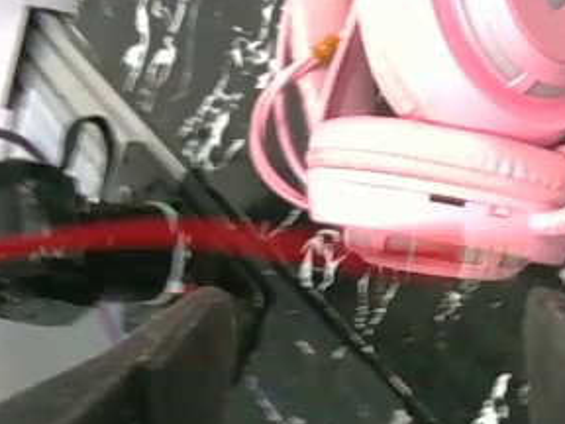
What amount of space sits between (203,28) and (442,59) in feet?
1.07

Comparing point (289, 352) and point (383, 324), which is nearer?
point (383, 324)

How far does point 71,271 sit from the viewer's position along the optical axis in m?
0.47

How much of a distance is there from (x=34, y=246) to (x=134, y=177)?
0.15 metres

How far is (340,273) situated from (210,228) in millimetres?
121

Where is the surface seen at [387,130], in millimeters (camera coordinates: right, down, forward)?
(35, -27, 276)

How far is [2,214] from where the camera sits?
0.47m

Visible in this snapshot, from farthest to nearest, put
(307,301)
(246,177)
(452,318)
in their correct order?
(246,177)
(307,301)
(452,318)

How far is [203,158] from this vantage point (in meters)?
0.55

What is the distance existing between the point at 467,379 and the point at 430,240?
0.383 feet

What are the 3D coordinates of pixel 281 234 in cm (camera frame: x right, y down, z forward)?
(0.1, 1.2, 48.3)

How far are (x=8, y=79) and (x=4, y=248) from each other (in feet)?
1.27

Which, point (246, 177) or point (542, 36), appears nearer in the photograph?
point (542, 36)

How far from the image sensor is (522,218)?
266 mm

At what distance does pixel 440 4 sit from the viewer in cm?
25.7

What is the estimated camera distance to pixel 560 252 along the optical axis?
0.926 ft

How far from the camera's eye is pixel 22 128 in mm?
798

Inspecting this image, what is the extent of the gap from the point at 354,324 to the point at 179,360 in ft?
1.04

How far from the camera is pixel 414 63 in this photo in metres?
0.27

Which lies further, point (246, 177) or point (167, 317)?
point (246, 177)

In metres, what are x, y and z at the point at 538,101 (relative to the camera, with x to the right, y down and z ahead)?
(0.085, -0.037, 0.272)

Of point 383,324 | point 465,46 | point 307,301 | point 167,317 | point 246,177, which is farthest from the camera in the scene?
point 246,177

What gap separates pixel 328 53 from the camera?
15.19 inches
